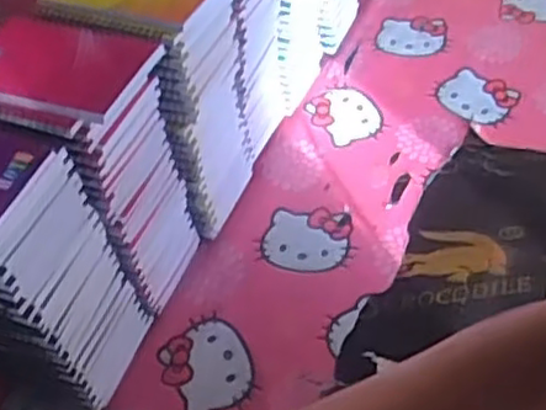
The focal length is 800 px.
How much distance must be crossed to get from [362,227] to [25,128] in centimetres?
34.3

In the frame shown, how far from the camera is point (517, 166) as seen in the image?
2.622 feet

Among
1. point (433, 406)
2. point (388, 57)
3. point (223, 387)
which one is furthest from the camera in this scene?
point (388, 57)

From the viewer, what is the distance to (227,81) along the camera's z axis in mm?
693

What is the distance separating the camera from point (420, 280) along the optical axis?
0.708m

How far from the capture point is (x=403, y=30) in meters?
0.953

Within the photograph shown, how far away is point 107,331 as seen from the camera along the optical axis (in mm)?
636

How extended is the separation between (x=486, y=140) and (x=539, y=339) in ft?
1.445

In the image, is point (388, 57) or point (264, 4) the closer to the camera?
point (264, 4)

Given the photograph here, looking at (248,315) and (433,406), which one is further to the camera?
(248,315)

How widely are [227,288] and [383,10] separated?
453mm

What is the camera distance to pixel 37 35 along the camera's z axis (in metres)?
0.568

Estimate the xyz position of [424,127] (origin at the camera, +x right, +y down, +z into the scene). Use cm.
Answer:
(16.0, -8.2, 84.2)

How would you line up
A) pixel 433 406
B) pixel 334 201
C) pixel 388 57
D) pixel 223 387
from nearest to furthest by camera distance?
pixel 433 406 < pixel 223 387 < pixel 334 201 < pixel 388 57

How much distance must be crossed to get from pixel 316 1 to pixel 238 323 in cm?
36.6

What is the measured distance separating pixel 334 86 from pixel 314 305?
11.55 inches

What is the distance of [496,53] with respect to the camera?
35.79 inches

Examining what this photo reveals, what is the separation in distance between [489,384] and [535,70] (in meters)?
0.569

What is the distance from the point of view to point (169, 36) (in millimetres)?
567

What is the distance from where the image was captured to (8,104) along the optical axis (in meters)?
0.540

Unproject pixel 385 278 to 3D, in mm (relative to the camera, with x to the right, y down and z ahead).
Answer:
(99, 64, 714)

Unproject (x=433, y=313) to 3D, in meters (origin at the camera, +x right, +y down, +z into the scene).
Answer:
(0.136, 0.091, 0.690)

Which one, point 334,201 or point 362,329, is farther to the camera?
point 334,201
